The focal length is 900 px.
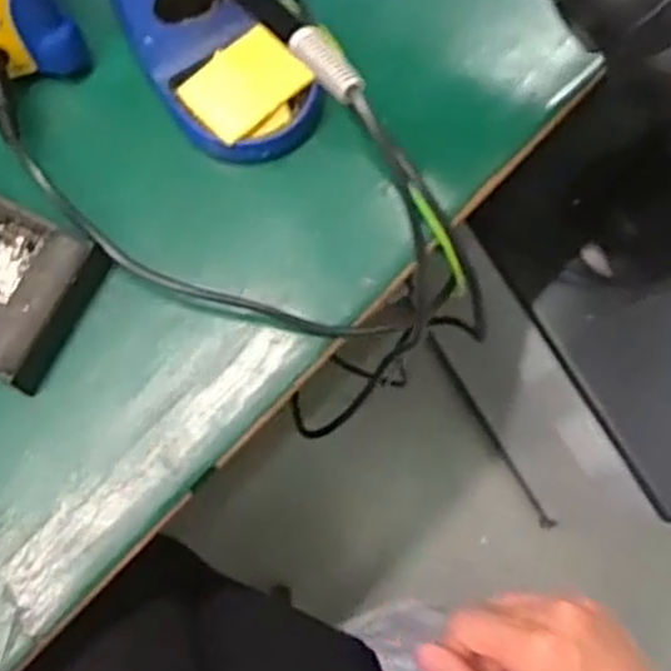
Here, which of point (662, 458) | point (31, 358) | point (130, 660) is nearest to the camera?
point (31, 358)

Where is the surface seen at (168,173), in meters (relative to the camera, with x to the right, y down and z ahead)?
(-0.092, -0.089, 0.484)

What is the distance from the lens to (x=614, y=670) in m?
0.430

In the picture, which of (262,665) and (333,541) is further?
(333,541)

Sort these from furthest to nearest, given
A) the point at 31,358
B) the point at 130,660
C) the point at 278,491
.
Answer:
1. the point at 278,491
2. the point at 130,660
3. the point at 31,358

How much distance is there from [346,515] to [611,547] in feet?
1.095

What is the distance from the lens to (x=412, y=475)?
3.859 ft

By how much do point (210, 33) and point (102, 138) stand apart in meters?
0.086

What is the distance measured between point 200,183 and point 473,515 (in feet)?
2.640

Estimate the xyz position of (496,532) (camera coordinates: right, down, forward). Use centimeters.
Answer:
(20.7, 25.4, 118.2)

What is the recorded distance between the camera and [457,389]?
1.153 meters

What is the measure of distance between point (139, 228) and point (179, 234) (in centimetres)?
2.2

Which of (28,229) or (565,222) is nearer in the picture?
(28,229)

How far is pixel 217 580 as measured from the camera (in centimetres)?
58.2

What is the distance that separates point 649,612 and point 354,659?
0.698m

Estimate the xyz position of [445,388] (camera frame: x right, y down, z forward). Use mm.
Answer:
(139, 67, 1152)

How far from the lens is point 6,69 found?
1.441ft

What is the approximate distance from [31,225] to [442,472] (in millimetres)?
830

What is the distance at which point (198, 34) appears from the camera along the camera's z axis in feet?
1.438

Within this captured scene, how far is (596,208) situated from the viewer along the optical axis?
2.485ft

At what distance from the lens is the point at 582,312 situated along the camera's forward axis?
742 millimetres

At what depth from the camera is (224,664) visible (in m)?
0.511
